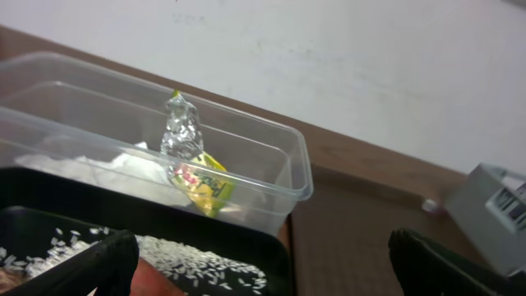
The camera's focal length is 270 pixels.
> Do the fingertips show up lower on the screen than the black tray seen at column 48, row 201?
yes
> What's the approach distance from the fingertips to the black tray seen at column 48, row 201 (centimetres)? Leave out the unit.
12.6
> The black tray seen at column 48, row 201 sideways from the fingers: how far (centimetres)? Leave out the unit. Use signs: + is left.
20.1
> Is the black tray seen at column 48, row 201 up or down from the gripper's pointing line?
down
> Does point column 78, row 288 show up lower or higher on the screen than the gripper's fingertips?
lower
